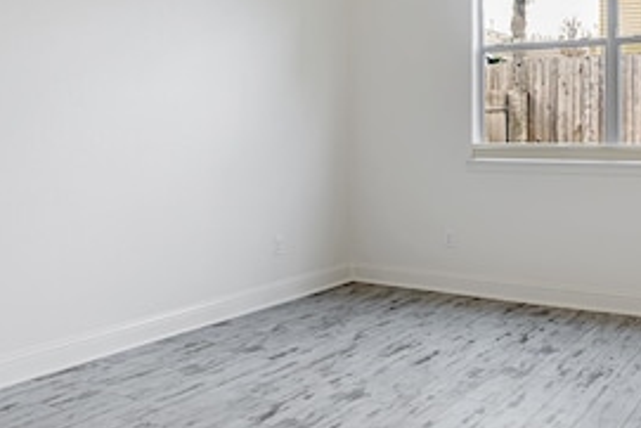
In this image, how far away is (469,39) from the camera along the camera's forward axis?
15.5 feet

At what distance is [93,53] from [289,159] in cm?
159

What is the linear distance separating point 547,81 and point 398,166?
1.20 metres

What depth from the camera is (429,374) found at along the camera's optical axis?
3.39 metres

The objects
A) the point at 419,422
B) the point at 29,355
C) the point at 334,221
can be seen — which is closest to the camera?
the point at 419,422

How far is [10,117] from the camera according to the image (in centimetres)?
335

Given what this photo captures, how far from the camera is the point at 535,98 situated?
183 inches

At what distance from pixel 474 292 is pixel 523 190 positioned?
781 millimetres

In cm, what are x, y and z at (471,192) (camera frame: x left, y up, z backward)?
(-104, 15, -482)

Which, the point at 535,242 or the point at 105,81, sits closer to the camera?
the point at 105,81

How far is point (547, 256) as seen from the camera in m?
4.56

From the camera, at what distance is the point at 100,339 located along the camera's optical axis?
3.81 m

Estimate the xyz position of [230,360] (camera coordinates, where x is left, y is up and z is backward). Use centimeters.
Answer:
(42, -70, -368)

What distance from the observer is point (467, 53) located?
15.6ft

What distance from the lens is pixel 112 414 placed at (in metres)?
3.06

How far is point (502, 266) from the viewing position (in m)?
4.75

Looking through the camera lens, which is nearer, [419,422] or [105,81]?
[419,422]

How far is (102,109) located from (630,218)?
304cm

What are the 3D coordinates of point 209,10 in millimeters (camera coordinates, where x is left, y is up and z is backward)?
(641, 1205, -4231)

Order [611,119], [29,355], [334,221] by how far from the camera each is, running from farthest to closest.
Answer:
[334,221]
[611,119]
[29,355]

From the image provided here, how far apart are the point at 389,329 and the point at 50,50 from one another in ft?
7.48

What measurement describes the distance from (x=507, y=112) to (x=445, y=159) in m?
0.53

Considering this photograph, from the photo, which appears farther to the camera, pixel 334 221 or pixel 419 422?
pixel 334 221
